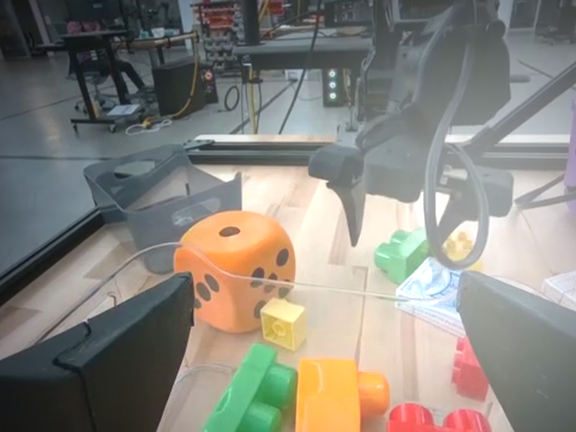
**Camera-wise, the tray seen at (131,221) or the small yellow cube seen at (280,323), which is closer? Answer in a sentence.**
Of the tray seen at (131,221) and the small yellow cube seen at (280,323), the lower depth value goes to the small yellow cube.

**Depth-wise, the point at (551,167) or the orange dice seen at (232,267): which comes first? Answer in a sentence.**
Between the point at (551,167) and the orange dice seen at (232,267), the lens is nearest to the orange dice seen at (232,267).

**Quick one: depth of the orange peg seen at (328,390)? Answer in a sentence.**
As far as I can tell, the orange peg seen at (328,390) is 0.236 m from the camera.

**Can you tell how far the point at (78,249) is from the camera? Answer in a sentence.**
The point at (78,249) lies at roughly 0.486 m from the camera.

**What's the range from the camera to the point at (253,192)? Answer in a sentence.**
The z-distance from the camera to the point at (253,192) is 0.591 m.

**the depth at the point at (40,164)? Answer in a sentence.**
The camera sees the point at (40,164) at a depth of 3.348 m.

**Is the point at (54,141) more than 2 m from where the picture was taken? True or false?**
true

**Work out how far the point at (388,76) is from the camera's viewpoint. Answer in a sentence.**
The point at (388,76) sits 0.551 m from the camera.

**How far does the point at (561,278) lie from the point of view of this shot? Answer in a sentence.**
The range from the camera to the point at (561,278) is 0.341 m.

